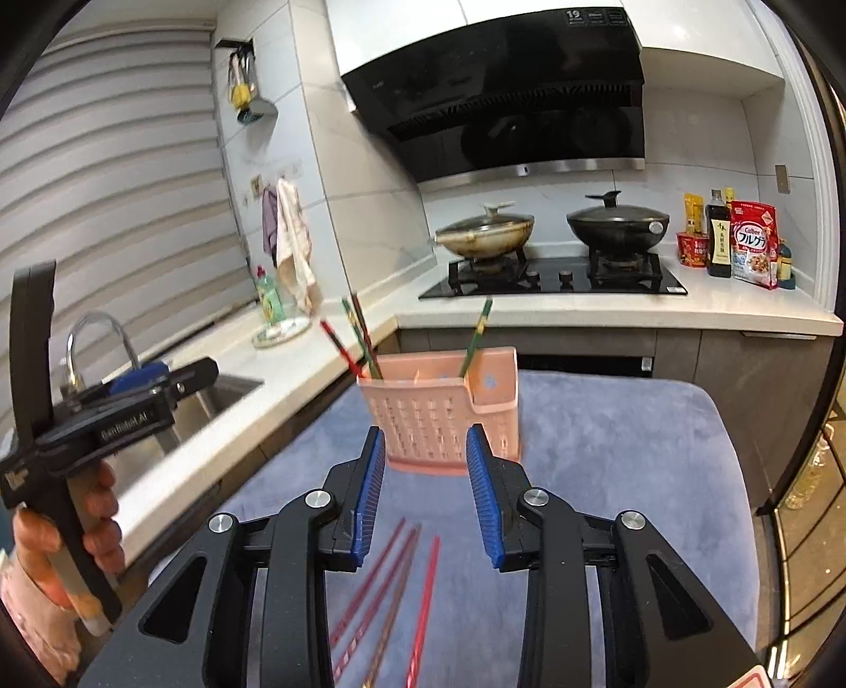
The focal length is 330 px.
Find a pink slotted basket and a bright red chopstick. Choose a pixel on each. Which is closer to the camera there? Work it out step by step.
Pink slotted basket: pixel (424, 409), depth ≈ 37.1 cm
Bright red chopstick: pixel (427, 593), depth ≈ 26.3 cm
Comparison: 26.3 < 37.1
Closer to the camera: bright red chopstick
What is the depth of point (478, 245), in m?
0.89
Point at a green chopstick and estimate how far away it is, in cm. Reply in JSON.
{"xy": [465, 364], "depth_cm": 38.7}
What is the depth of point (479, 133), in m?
0.93
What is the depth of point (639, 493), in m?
0.30
